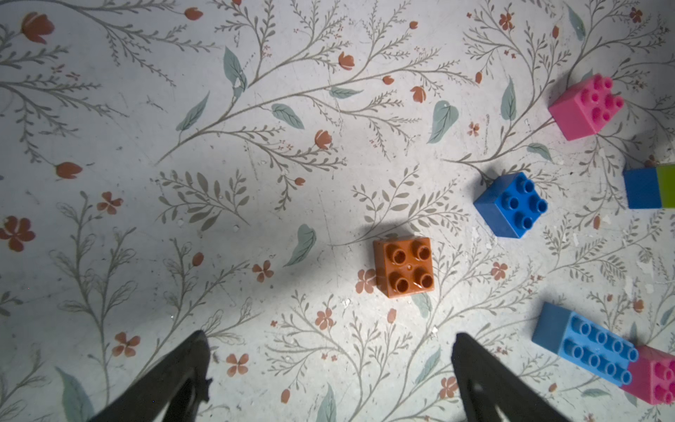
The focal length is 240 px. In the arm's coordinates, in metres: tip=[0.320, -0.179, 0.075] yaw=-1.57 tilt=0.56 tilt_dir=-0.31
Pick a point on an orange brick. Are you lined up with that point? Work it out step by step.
Orange brick: pixel (404, 267)
Going straight down, the gripper lands at: (320, 299)
Gap right in the image ≈ 0.048 m
Gap up in the image ≈ 0.021 m
Image right, in the arm's axes = (cos(yaw), sin(yaw)) = (cos(-1.57), sin(-1.57)) = (0.001, -1.000)
Image up, in the arm's axes = (-sin(yaw), cos(yaw)) = (1.000, 0.001)
Move = gap right × image right + gap up × image up = 0.048 × (0.001, -1.000) + 0.021 × (1.000, 0.001) = (0.021, -0.048) m
Goal = tip + move = (0.320, -0.179) + (0.021, -0.048) = (0.341, -0.227) m
Distance to move = √(0.021² + (-0.048)²) = 0.052 m
Lined up (within 0.02 m)? 0.052 ≥ 0.02, so no
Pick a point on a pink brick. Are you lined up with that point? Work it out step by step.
Pink brick: pixel (584, 109)
Going straight down, the gripper lands at: (320, 299)
Gap right in the image ≈ 0.192 m
Gap up in the image ≈ 0.126 m
Image right, in the arm's axes = (cos(yaw), sin(yaw)) = (cos(-1.57), sin(-1.57)) = (0.001, -1.000)
Image up, in the arm's axes = (-sin(yaw), cos(yaw)) = (1.000, 0.001)
Move = gap right × image right + gap up × image up = 0.192 × (0.001, -1.000) + 0.126 × (1.000, 0.001) = (0.126, -0.192) m
Goal = tip + move = (0.320, -0.179) + (0.126, -0.192) = (0.446, -0.371) m
Distance to move = √(0.126² + (-0.192)²) = 0.230 m
Lined up (within 0.02 m)? 0.230 ≥ 0.02, so no
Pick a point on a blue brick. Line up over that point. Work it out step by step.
Blue brick: pixel (566, 333)
Going straight down, the gripper lands at: (320, 299)
Gap right in the image ≈ 0.174 m
Gap up in the image ≈ -0.026 m
Image right, in the arm's axes = (cos(yaw), sin(yaw)) = (cos(-1.57), sin(-1.57)) = (0.001, -1.000)
Image up, in the arm's axes = (-sin(yaw), cos(yaw)) = (1.000, 0.001)
Move = gap right × image right + gap up × image up = 0.174 × (0.001, -1.000) + (-0.026) × (1.000, 0.001) = (-0.026, -0.174) m
Goal = tip + move = (0.320, -0.179) + (-0.026, -0.174) = (0.294, -0.353) m
Distance to move = √((-0.026)² + (-0.174)²) = 0.176 m
Lined up already (within 0.02 m)? 0.176 ≥ 0.02, so no
